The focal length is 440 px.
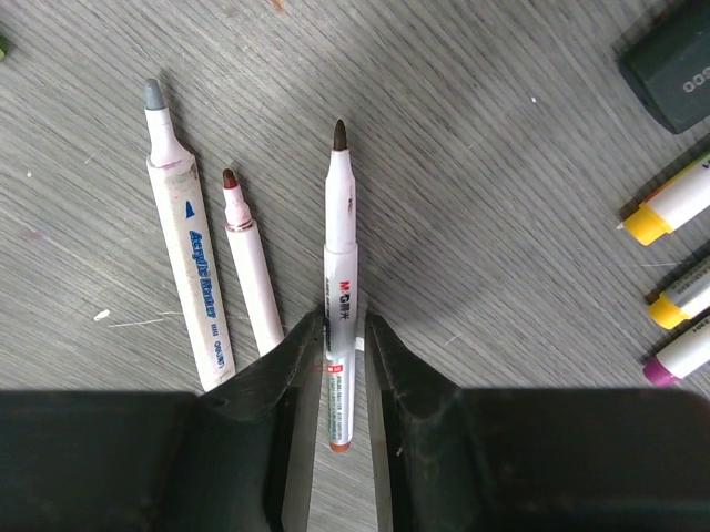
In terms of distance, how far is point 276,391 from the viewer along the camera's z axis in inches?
3.20

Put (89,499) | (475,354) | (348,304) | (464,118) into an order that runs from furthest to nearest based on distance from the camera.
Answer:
(475,354), (348,304), (464,118), (89,499)

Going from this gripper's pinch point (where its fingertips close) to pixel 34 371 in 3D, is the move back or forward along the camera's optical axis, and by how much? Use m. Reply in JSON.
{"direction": "forward", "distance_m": 0.027}

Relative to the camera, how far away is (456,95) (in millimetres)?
106

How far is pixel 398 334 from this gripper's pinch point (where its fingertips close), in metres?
0.02

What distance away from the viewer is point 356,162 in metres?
0.12

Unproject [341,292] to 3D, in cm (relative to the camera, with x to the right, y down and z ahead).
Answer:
(-0.2, 0.6, 13.2)

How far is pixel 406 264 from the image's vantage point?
13.6cm

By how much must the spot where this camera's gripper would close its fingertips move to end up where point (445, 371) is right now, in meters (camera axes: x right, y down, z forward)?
(0.038, 0.020, 0.014)

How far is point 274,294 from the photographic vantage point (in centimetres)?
14.6

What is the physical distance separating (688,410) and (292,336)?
0.311ft

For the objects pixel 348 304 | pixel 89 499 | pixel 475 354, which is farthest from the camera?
pixel 475 354

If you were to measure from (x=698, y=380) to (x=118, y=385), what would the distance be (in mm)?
226

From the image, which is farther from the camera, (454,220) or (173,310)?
(173,310)

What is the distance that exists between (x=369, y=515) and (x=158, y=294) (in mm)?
168

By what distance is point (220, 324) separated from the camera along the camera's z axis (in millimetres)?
146

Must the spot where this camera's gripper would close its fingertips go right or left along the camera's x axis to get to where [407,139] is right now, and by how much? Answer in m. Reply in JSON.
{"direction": "right", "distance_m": 0.017}

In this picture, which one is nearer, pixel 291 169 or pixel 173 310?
pixel 291 169

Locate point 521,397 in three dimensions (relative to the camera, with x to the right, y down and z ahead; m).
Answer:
(0.014, 0.010, 0.034)

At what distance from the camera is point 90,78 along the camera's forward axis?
0.354 ft

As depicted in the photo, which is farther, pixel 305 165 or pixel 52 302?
pixel 52 302

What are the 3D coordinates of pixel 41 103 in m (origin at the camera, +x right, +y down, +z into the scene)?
(-0.080, -0.044, 0.112)

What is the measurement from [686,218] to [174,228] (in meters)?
0.14

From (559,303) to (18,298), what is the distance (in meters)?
0.19

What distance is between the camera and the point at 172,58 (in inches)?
4.11

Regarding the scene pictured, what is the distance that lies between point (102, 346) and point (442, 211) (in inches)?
5.33

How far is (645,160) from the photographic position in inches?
4.45
